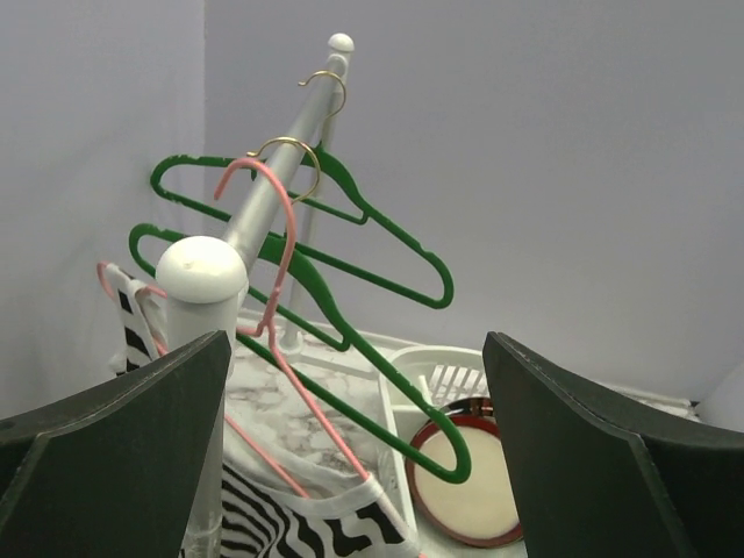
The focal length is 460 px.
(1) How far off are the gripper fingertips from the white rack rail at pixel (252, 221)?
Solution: 0.108 meters
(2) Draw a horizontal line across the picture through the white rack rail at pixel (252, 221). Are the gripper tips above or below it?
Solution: below
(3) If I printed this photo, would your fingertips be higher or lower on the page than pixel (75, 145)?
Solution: lower
